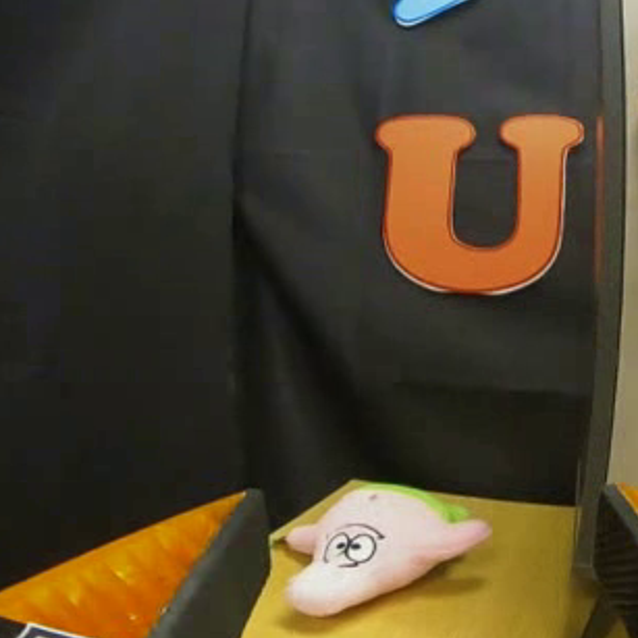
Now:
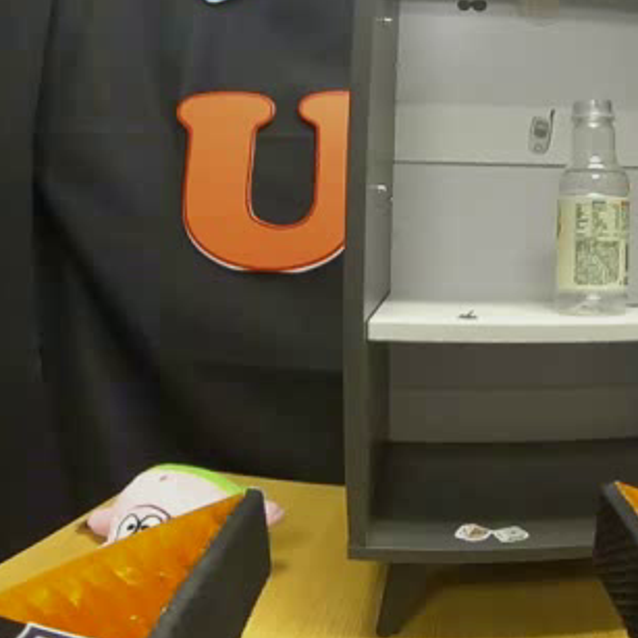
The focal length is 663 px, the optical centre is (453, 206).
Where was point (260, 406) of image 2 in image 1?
[457, 424]
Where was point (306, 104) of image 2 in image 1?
[507, 128]
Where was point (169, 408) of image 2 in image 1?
[364, 427]
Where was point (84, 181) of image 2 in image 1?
[283, 201]
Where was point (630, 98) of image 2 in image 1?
out of view
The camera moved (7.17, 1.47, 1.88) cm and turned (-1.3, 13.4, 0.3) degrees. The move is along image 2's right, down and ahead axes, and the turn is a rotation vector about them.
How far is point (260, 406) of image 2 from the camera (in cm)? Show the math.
In image 1: (457, 424)
Lens distortion: too large to triangulate
Estimated depth ≈ 90.6 cm
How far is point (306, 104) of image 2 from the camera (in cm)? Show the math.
In image 1: (507, 128)
Lens distortion: too large to triangulate
Estimated depth ≈ 94.9 cm
